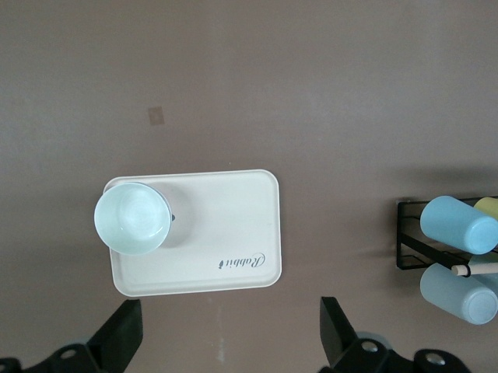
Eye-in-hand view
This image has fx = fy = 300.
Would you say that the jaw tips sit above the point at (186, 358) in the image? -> Yes.
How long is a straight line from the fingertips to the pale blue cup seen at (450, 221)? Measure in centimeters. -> About 42.0 cm.
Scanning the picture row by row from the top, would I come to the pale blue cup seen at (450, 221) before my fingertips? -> Yes.
